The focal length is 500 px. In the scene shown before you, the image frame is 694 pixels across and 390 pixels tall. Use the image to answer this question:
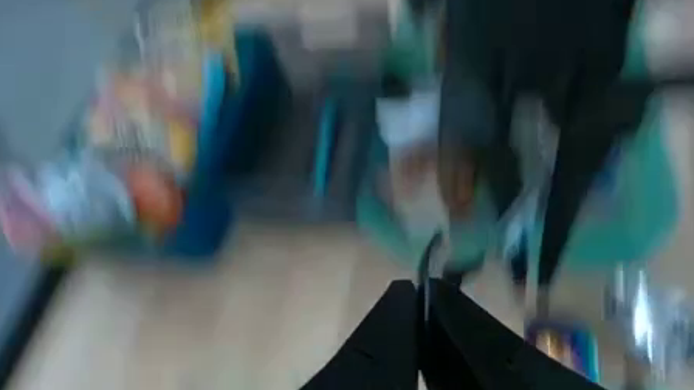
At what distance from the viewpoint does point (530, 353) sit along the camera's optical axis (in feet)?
0.224

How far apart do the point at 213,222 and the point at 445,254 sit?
0.655ft

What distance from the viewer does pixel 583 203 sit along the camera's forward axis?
0.586ft

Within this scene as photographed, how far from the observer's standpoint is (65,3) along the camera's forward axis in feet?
9.911

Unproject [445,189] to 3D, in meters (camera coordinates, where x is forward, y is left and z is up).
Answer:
(0.269, -0.053, 0.003)

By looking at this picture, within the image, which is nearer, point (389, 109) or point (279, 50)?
point (389, 109)

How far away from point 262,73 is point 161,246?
18.5 centimetres

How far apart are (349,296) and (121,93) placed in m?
0.271

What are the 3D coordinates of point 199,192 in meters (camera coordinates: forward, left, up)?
(0.392, 0.114, 0.002)

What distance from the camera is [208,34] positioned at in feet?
1.576

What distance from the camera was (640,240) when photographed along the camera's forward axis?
0.265 metres

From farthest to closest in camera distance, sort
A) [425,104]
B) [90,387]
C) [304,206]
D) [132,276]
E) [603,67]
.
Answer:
[132,276], [90,387], [304,206], [425,104], [603,67]

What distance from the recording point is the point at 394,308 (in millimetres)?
88

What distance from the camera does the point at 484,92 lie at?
0.188 m

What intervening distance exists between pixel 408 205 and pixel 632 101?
0.139m

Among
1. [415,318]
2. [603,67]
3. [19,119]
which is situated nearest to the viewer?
[415,318]

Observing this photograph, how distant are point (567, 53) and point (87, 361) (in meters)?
0.434

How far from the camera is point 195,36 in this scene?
1.566 ft

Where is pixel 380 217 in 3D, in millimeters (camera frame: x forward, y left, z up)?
(313, -21, -14)

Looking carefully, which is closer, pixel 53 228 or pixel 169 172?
pixel 53 228

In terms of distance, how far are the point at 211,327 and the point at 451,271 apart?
196 millimetres

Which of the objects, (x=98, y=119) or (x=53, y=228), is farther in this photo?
(x=98, y=119)

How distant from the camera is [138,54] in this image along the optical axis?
0.498m
